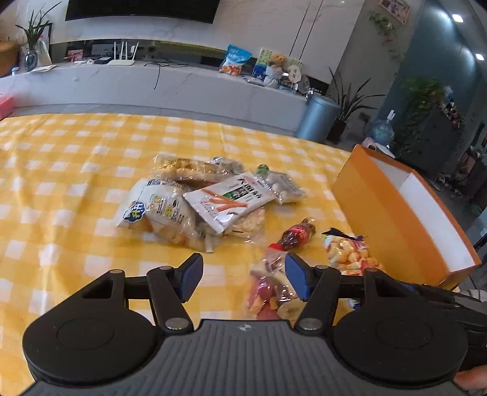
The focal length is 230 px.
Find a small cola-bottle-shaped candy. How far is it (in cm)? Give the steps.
Location: (296, 236)
Edge pixels: (287, 228), (298, 247)
Span in the image = √((298 - 287)² + (247 - 228)²) = 22 px
Physical span ≈ 2.7 cm
Depth = focal length × physical span / span in the image = 230 × 2.7 / 22 = 28.2 cm
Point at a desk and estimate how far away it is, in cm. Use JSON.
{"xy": [76, 158], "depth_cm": 29.5}
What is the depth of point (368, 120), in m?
2.089
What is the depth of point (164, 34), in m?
1.266
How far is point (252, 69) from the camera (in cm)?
160.5
